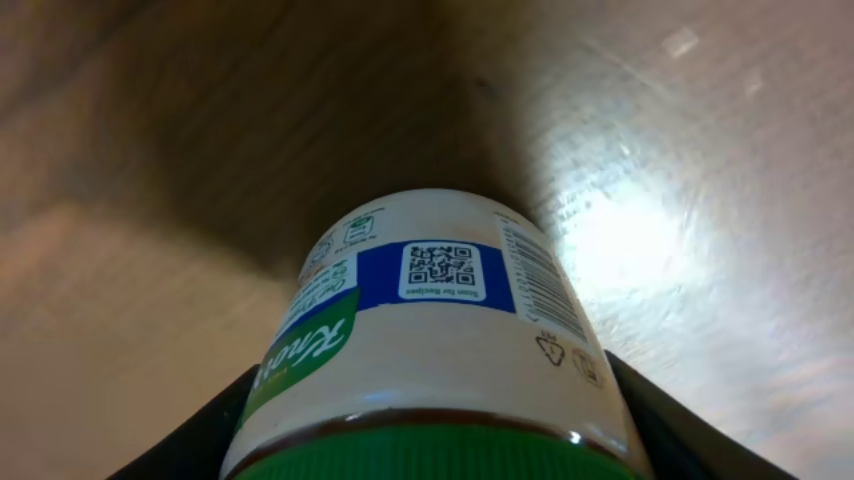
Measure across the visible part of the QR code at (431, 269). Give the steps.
Actual size ~ 1.2 cm
Edges: (401, 268), (481, 272)
Apparent size = sqrt((481 - 401)**2 + (272 - 268)**2) = 80 px
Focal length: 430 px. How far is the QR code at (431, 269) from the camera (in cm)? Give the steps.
Distance = focal length * actual size / apparent size = 430 * 1.2 / 80 = 6.5 cm
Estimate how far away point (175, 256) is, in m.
0.112
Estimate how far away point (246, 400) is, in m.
0.069
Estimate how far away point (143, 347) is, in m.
0.130
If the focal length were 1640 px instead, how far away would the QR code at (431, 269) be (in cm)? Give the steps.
Distance = focal length * actual size / apparent size = 1640 * 1.2 / 80 = 24.6 cm
